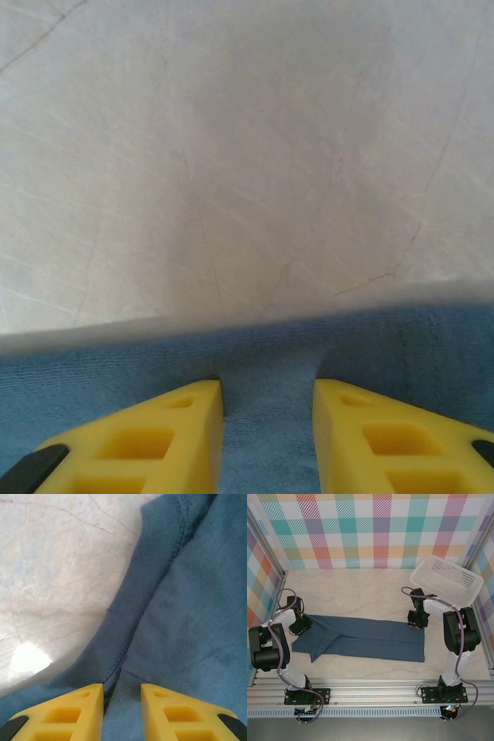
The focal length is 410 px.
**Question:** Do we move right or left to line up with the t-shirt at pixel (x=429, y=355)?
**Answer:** Right

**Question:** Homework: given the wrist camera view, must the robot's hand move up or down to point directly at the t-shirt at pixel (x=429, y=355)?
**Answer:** Up

